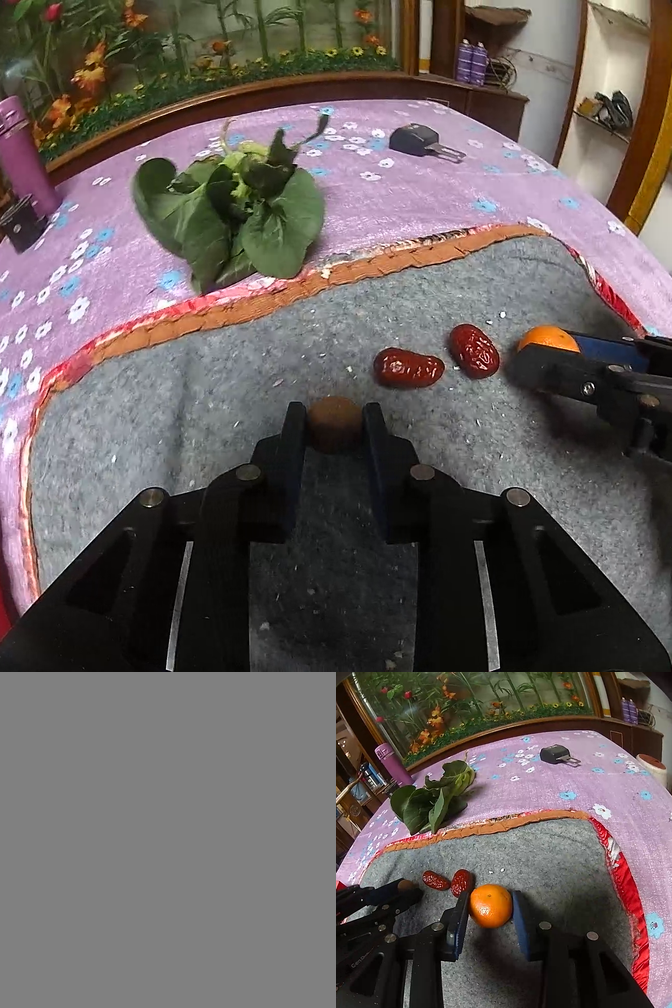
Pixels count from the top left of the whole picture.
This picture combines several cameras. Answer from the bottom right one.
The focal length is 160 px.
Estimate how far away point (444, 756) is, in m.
1.109
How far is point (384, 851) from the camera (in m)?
0.247
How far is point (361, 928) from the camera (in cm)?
9.1
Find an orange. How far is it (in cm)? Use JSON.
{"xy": [490, 906], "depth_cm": 10.4}
